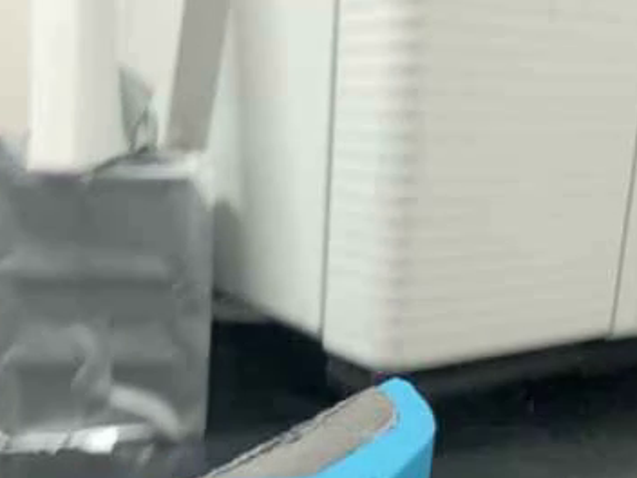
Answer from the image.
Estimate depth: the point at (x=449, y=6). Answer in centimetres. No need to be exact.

28 cm.

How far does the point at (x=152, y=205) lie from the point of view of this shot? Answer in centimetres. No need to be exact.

31 cm.

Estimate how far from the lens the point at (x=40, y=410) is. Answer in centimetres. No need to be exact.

32 cm.

